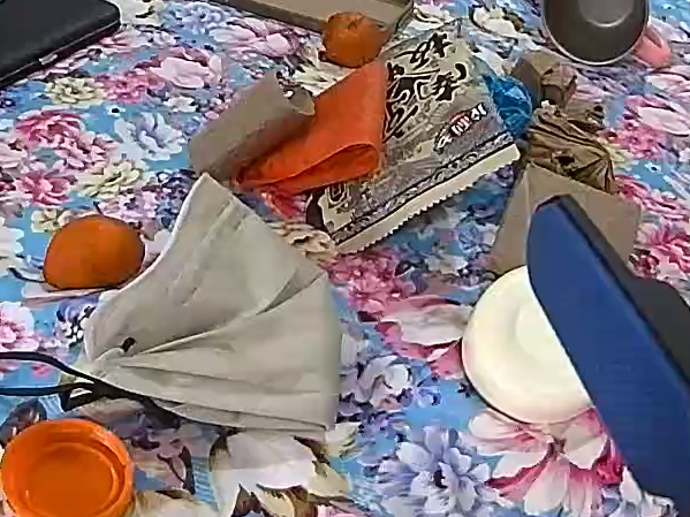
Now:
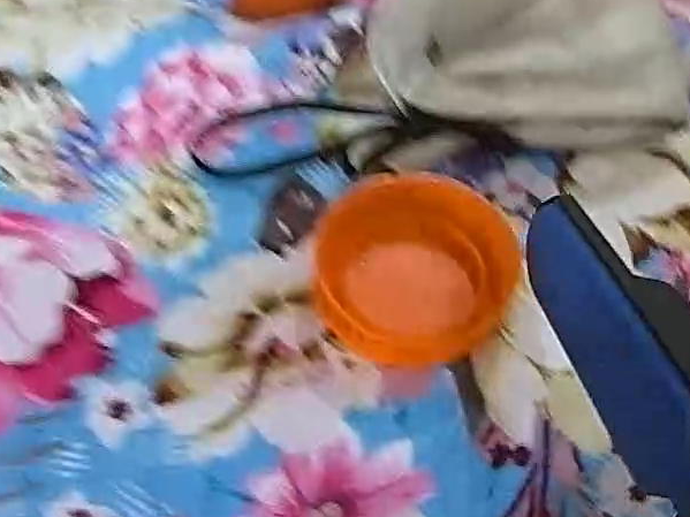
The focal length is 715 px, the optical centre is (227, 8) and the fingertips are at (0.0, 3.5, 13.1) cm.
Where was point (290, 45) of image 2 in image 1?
[58, 314]
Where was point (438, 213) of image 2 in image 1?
[98, 450]
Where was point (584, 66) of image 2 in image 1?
[237, 373]
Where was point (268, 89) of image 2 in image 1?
[40, 339]
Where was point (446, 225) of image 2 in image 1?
[101, 457]
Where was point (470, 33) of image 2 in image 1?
[164, 335]
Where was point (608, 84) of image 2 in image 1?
[256, 389]
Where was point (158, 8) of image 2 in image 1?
out of view
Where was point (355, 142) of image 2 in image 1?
[73, 389]
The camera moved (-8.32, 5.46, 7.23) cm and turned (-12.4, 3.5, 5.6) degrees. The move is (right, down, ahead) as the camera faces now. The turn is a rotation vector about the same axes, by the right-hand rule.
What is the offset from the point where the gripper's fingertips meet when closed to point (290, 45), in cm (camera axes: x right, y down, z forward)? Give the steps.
Same point in image 1: (58, 314)
Lens distortion: large, but it has little effect on this depth
Without the rotation = (58, 314) rotated by (12.4, -3.5, -5.6) degrees = (46, 163)
Shift in x = 46 - 290 = -244 px
Pixels from centre = 46 - 227 = -181 px
Depth = (focal length * move right - pixels from centre * move ahead) / shift = (715 * (-8.32) - (-181) * 7.23) / (-244) = (-5948.8 - (-1308.63)) / (-244) = -4640.17 / (-244) = 19.0 cm
Right of the camera = (x - centre x) * depth / focal length = (290 - 227) * 19.0 / 715 = 1.7 cm
Down from the camera = (y - centre y) * depth / focal length = (45 - 8) * 19.0 / 715 = 1.0 cm
From the fingertips = (right, down, depth) - fingertips = (1.7, 1.0, 19.0) - (0.0, 3.5, 13.1) = (1.7, -2.5, 5.9) cm
Would the fingertips close on that exact spot? no
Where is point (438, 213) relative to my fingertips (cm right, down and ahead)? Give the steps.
Same point in image 1: (98, 450)
Lens distortion: too large to triangulate
Depth by eye ≈ 13.7 cm
Right of the camera ≈ 4.3 cm
Down from the camera ≈ 4.2 cm
From the fingertips = (right, down, depth) - fingertips = (4.3, 4.2, 13.7) - (0.0, 3.5, 13.1) = (4.3, 0.7, 0.6) cm
Would the fingertips close on that exact spot? maybe
